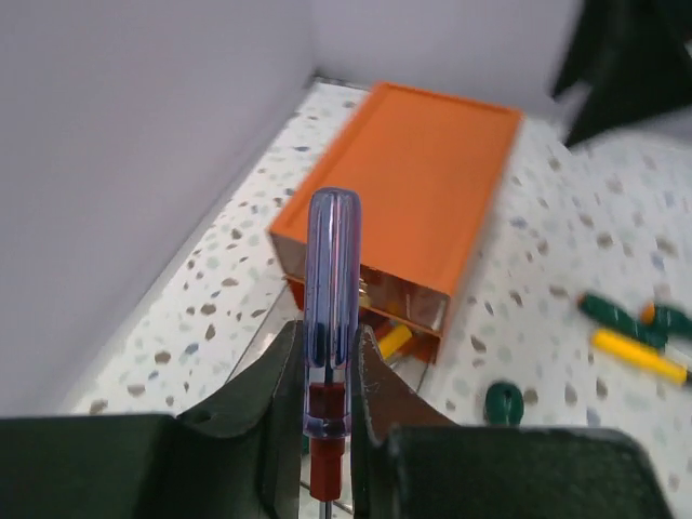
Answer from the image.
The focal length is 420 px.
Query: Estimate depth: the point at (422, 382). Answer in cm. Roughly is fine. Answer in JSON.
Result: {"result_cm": 43}
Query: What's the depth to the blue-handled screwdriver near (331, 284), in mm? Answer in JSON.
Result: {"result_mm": 135}
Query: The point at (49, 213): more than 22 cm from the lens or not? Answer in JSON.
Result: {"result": true}
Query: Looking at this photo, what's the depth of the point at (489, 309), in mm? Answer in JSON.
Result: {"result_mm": 477}
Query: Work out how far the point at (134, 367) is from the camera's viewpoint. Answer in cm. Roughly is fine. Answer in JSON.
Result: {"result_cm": 44}
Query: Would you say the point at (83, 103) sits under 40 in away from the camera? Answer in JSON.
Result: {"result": true}
